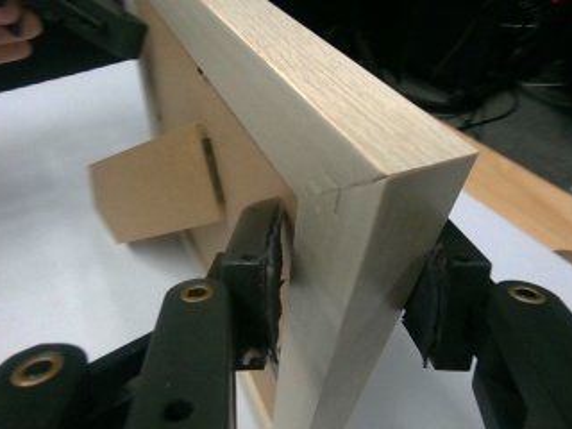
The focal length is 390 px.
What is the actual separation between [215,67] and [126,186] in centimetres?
14.2

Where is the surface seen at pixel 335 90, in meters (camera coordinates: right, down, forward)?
(0.011, -0.026, 0.082)

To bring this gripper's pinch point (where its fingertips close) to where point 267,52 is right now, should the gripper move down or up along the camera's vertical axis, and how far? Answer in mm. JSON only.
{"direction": "up", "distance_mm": 46}

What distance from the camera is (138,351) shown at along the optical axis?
6.7 cm

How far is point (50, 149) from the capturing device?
399 millimetres

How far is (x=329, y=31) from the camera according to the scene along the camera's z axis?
57.93 inches

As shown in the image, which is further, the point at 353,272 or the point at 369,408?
the point at 369,408

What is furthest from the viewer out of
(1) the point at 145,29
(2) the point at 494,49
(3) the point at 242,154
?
(2) the point at 494,49

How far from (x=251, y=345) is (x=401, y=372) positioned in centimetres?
18.8

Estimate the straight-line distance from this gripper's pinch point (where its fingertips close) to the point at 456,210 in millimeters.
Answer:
252

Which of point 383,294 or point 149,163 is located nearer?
point 383,294

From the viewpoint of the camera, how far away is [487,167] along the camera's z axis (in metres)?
0.393

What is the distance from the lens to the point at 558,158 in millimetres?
1350

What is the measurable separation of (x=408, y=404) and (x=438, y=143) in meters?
0.199

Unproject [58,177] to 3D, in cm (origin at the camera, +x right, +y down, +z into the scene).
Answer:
(-21.2, -3.4, 36.8)

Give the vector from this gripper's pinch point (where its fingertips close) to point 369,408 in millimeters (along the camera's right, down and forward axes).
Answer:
(35, 105, 108)

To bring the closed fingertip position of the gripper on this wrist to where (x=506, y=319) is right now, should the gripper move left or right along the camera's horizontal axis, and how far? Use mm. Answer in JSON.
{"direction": "right", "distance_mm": 22}

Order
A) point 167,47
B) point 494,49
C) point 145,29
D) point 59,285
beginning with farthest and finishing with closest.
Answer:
point 494,49, point 59,285, point 145,29, point 167,47

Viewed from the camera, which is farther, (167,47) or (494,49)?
(494,49)

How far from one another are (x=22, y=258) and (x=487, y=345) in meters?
0.336

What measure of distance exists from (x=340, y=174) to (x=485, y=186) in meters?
0.354

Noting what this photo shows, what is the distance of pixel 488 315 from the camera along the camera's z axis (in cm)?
6.7

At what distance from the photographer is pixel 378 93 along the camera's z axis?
0.270 ft

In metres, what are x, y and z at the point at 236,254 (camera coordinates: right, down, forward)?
(-0.009, 0.008, 0.076)

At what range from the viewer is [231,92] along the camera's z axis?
123 millimetres

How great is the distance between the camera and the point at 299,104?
0.263 ft

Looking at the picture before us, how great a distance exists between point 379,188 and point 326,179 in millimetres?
16
